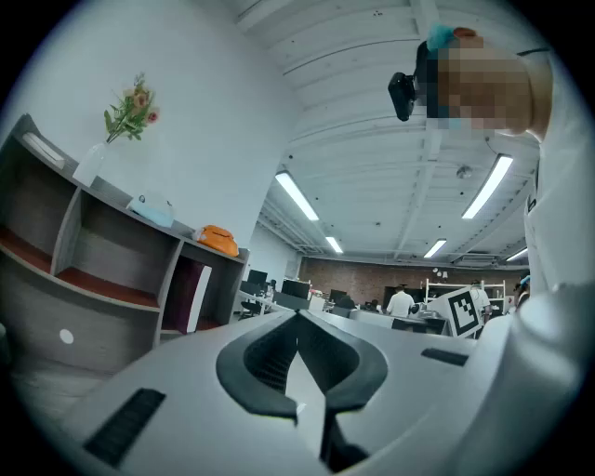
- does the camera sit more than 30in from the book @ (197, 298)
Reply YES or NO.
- NO
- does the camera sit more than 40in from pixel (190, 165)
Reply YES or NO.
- NO
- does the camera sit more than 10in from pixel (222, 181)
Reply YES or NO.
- YES
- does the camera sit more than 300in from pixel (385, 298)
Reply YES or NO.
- NO
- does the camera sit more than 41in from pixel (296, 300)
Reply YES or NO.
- YES
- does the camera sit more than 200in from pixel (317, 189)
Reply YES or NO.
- NO
